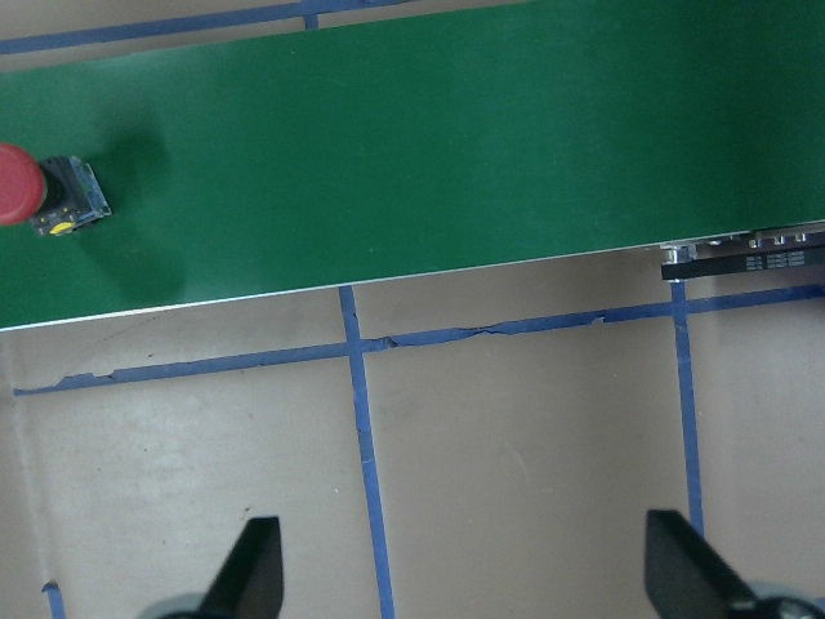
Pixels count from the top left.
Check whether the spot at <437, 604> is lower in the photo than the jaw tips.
Yes.

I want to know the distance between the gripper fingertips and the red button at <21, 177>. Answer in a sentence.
Measured at the fingertips, my distance to the red button at <21, 177> is 28.4 cm.

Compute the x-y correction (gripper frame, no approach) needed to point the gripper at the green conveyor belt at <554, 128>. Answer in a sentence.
To center the green conveyor belt at <554, 128> on the tool axis, the gripper moves 6.9 cm to the right and 14.2 cm up.

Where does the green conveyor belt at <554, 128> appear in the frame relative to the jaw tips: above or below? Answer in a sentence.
In the frame, the green conveyor belt at <554, 128> is above the jaw tips.

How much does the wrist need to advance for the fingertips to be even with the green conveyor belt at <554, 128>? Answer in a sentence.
In the gripper's forward direction, the gap from the tips to the green conveyor belt at <554, 128> measures 20.8 cm.

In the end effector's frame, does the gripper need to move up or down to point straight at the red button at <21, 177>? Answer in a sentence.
To aim directly at the red button at <21, 177>, the end effector must shift, in its own frame, up.

